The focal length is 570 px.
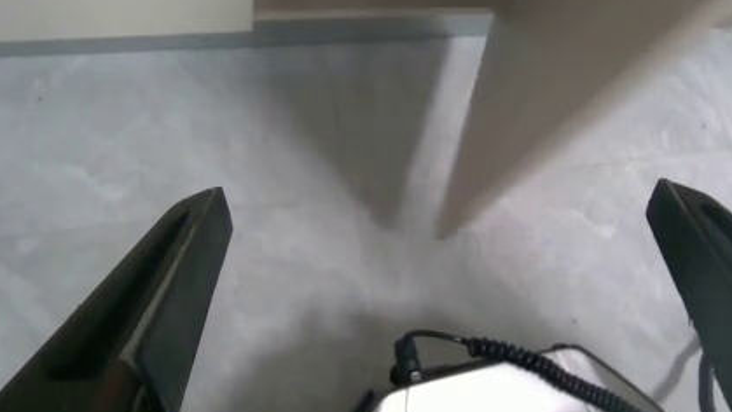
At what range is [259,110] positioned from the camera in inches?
34.83

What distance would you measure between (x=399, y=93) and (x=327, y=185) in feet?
0.686

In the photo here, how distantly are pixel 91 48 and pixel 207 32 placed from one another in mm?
188

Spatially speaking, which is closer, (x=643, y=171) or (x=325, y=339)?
(x=325, y=339)

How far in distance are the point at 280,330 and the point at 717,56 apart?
1049 mm

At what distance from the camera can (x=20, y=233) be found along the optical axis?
753 mm

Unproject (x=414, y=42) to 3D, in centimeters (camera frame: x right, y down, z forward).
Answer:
(8.4, -28.1, 98.9)

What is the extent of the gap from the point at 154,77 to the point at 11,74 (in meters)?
0.185

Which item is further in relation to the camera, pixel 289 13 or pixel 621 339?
pixel 621 339

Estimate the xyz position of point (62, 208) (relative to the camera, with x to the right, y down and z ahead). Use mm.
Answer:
(-404, 4, 775)

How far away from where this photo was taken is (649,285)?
93.4 centimetres

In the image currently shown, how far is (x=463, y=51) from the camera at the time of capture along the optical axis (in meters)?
1.008

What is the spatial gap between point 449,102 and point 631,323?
0.478 m

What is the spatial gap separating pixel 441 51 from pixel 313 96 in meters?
0.249

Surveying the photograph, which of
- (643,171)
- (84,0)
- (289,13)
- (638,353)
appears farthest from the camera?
(643,171)

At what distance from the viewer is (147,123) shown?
0.838m

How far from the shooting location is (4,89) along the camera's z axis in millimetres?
806

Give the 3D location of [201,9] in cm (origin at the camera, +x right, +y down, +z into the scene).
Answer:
(-20.7, -24.8, 73.9)

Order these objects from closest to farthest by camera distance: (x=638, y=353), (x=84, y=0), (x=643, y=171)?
(x=84, y=0) < (x=638, y=353) < (x=643, y=171)

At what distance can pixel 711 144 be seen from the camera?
3.505 feet

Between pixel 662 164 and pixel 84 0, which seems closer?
pixel 84 0

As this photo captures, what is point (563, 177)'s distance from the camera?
38.18 inches

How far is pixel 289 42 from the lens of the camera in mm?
926
